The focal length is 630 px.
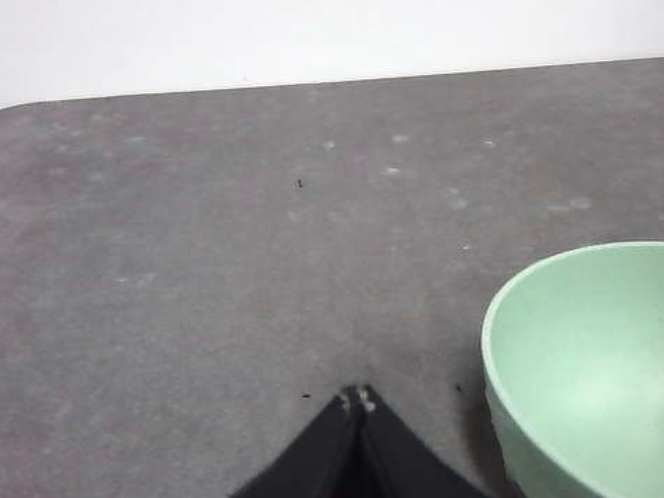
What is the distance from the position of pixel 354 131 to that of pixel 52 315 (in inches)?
13.49

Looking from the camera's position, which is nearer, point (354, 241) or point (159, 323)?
point (159, 323)

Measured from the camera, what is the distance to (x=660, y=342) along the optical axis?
0.27 meters

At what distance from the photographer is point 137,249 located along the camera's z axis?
1.458ft

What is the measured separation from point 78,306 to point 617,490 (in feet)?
1.01

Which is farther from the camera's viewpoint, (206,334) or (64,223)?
(64,223)

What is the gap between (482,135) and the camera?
1.934 feet

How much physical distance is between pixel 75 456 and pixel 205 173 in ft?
1.03

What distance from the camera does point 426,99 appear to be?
2.288 feet

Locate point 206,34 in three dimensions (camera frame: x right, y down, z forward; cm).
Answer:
(-14.4, -24.7, 75.0)

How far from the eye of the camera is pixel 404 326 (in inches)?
13.66

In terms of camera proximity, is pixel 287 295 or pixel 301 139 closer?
pixel 287 295

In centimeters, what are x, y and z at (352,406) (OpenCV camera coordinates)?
(0.4, 2.9, 11.6)

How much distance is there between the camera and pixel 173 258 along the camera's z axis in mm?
431

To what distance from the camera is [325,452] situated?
0.10 m

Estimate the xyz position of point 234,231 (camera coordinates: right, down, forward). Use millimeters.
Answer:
(-70, -12, 458)

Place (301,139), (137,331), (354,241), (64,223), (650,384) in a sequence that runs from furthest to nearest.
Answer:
(301,139)
(64,223)
(354,241)
(137,331)
(650,384)

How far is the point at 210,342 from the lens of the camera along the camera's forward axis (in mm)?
347

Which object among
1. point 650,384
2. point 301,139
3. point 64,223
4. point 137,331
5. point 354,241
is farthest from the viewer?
point 301,139

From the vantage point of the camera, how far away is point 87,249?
449 mm

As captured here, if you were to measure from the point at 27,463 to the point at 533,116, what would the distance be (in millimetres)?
530

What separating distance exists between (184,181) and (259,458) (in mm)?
321

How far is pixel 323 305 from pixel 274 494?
284 mm
